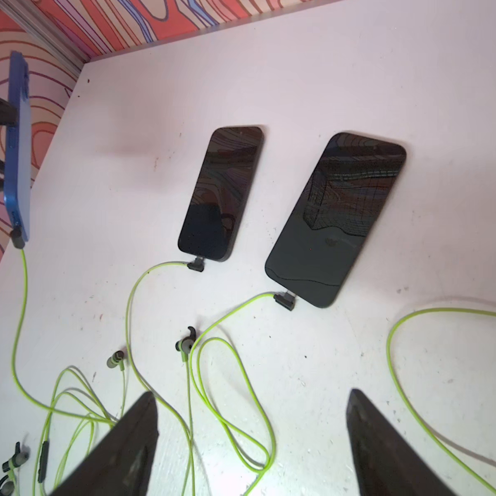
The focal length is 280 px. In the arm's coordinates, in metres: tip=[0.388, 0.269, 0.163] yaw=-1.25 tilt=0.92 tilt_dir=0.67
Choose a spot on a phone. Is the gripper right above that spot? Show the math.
Phone: pixel (339, 203)
Where the gripper would land: (330, 384)
Gap right in the picture ≈ 0.023 m
Gap up in the picture ≈ 0.141 m
Picture right, in the arm's axes = (cos(yaw), sin(yaw)) = (cos(-1.25), sin(-1.25)) = (0.315, -0.949)
Picture up, in the arm's axes = (-sin(yaw), cos(yaw)) = (0.949, 0.315)
Move = gap right * picture right + gap up * picture up = 0.023 * (0.315, -0.949) + 0.141 * (0.949, 0.315) = (0.141, 0.023) m
Target = tip + move = (0.388, 0.269) + (0.141, 0.023) = (0.529, 0.292) m
Length of the move = sqrt(0.141^2 + 0.023^2) = 0.143 m
Lined up (within 0.02 m)? 0.143 >= 0.02, so no
